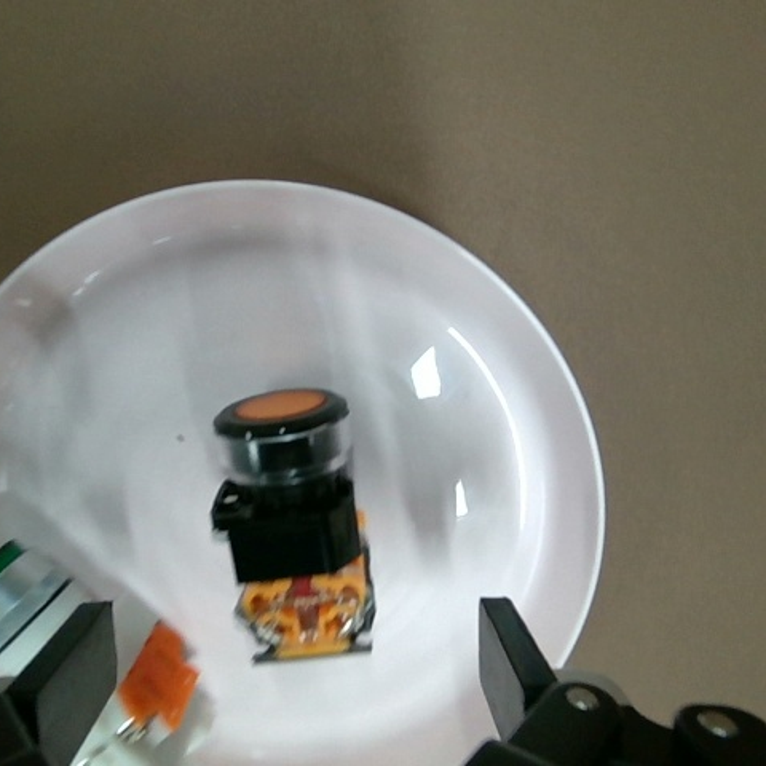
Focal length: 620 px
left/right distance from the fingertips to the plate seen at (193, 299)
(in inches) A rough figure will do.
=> Left: 1 inch.
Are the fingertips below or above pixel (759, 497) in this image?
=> The fingertips appear below pixel (759, 497) in the image.
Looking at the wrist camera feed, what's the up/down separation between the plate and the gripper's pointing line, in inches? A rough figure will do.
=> Up: 3 inches.
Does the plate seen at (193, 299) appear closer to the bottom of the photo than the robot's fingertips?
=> No.
